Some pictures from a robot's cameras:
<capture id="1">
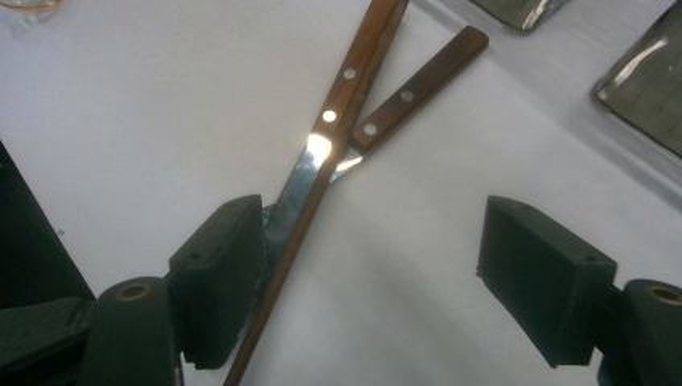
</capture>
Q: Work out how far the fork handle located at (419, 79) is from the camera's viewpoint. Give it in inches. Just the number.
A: 7.0
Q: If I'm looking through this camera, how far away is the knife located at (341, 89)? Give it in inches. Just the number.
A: 6.9
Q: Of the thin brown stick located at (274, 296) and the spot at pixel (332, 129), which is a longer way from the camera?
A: spot at pixel (332, 129)
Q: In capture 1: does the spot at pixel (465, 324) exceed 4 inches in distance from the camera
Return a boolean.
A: True
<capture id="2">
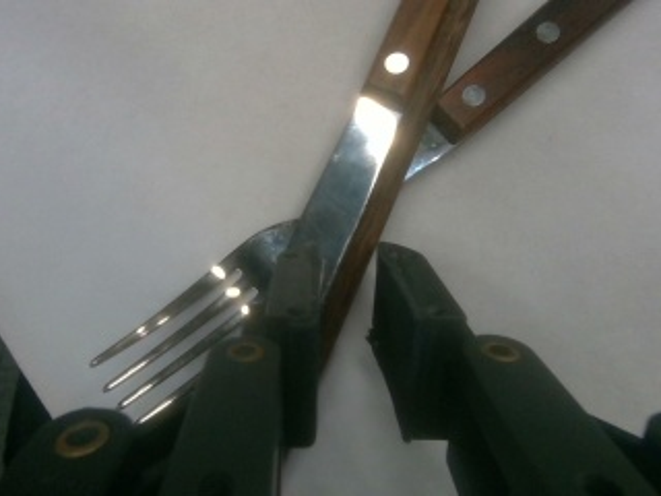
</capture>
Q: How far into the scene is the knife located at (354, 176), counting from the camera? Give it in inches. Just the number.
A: 4.6
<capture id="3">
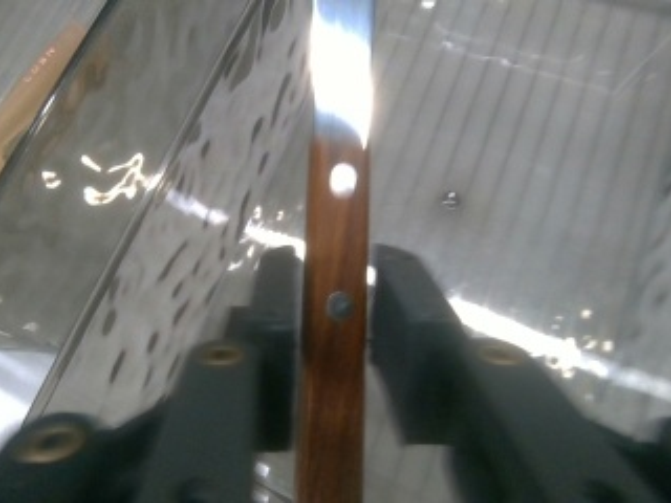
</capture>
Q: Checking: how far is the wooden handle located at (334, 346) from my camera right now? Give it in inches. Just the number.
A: 3.3
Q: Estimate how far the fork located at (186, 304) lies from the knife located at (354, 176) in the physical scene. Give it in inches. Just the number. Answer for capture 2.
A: 2.2
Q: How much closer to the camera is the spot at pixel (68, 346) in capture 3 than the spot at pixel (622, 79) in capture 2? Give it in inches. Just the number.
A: 0.9
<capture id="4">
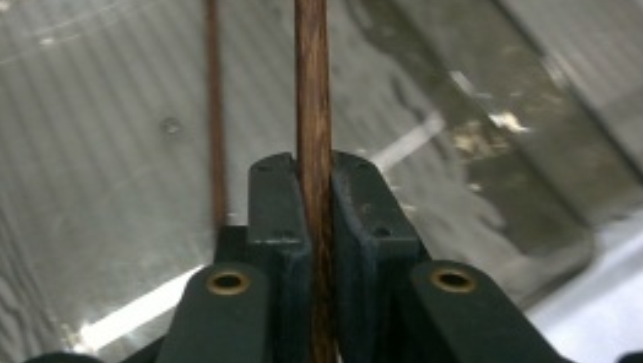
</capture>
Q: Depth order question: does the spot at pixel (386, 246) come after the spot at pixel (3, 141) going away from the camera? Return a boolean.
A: False
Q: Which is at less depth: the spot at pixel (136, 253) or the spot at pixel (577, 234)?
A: spot at pixel (136, 253)
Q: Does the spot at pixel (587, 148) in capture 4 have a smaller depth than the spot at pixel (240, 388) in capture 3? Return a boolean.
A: False
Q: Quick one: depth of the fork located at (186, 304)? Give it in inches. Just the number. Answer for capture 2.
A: 4.7
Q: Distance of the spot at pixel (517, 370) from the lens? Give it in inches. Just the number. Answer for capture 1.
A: 5.4
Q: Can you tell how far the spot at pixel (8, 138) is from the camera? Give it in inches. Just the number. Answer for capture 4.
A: 8.4
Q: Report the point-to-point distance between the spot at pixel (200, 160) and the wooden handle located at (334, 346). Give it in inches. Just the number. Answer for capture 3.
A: 3.0
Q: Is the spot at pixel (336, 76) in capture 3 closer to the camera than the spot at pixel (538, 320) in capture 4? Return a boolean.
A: True
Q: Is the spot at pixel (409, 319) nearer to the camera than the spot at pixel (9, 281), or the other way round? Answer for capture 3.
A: spot at pixel (409, 319)
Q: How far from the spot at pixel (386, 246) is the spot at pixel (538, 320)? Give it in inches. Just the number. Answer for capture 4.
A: 6.8
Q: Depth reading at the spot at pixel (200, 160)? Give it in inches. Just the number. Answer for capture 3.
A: 5.2
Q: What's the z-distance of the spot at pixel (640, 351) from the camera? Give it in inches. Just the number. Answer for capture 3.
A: 6.4
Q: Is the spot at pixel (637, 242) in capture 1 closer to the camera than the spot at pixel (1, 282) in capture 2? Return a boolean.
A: False
